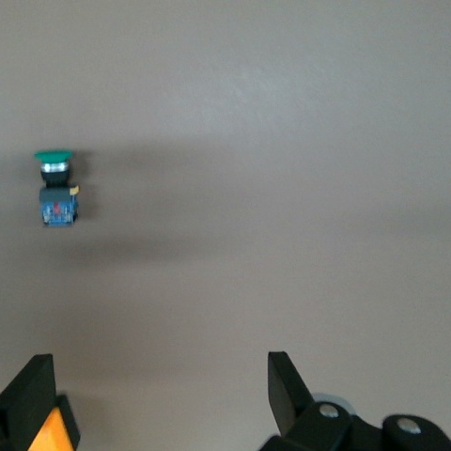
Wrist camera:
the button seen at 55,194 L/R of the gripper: Left.
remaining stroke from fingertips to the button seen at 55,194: 9.1 in.
